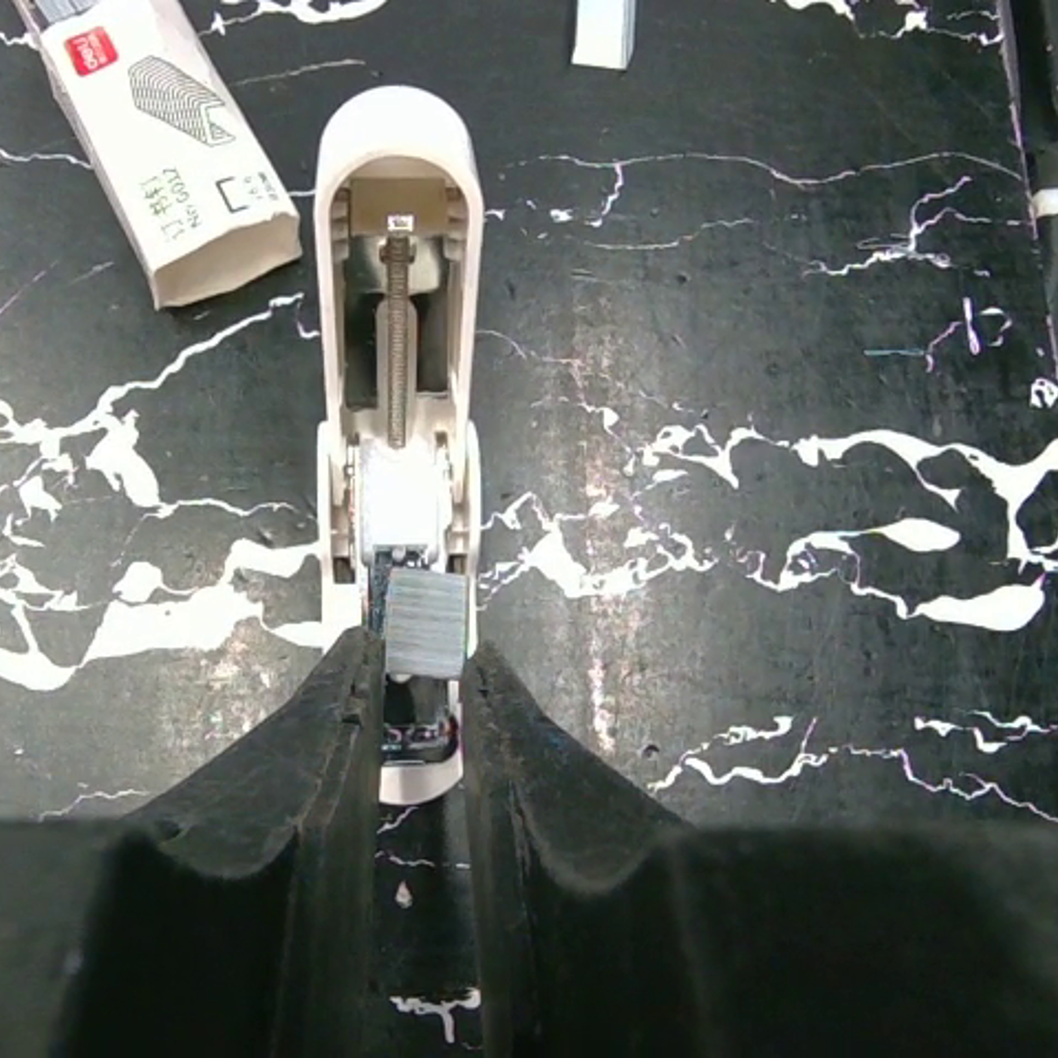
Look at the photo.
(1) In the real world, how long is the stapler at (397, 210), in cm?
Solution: 11.2 centimetres
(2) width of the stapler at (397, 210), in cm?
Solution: 2.6 centimetres
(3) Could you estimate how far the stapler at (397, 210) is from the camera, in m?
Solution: 0.124 metres
